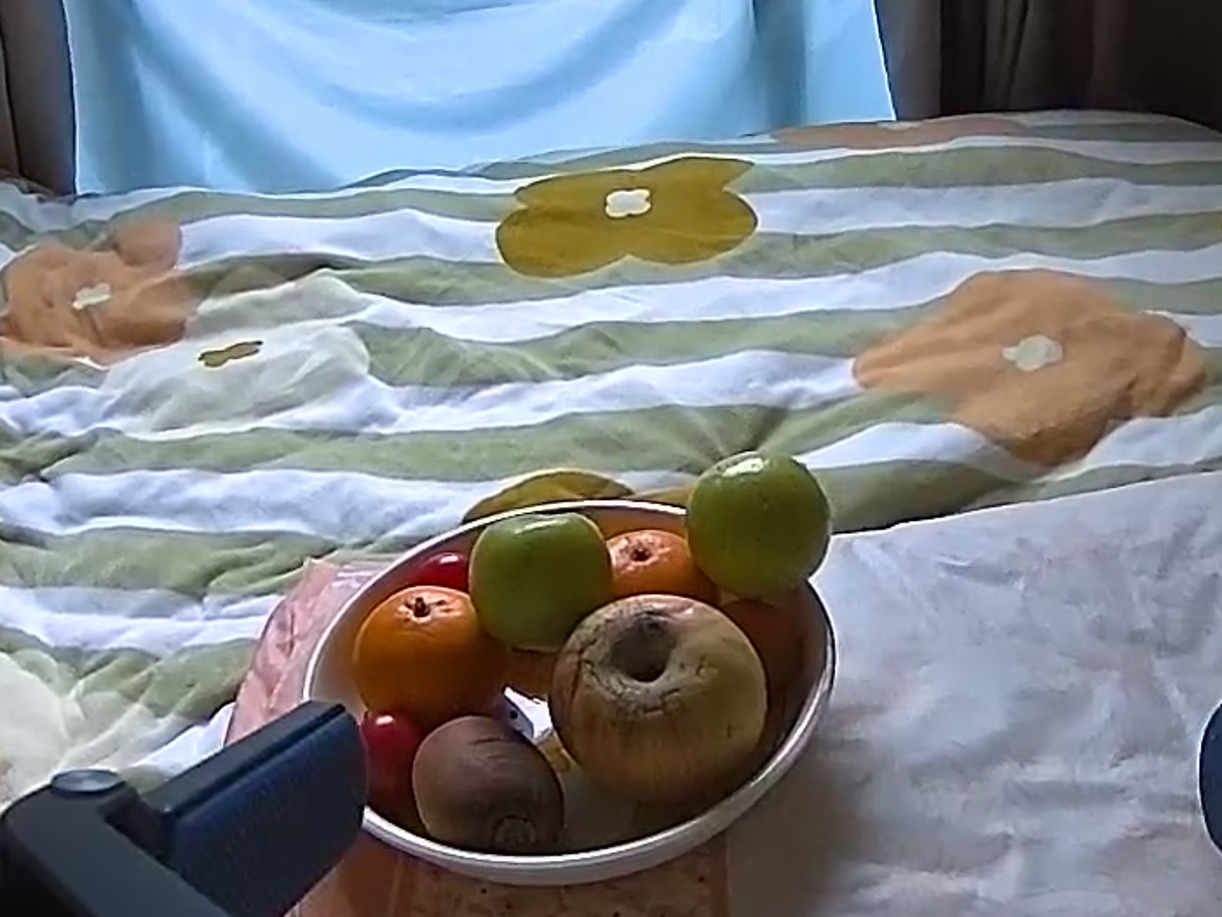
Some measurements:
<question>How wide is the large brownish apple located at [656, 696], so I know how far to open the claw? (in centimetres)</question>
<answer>7.1 centimetres.</answer>
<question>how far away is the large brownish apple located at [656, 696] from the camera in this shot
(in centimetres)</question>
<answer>41.0 centimetres.</answer>
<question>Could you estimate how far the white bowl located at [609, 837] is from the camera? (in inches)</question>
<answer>16.7 inches.</answer>
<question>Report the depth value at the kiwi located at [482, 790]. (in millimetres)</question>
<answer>401 millimetres.</answer>
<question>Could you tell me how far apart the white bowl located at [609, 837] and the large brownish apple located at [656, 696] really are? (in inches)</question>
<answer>2.3 inches.</answer>
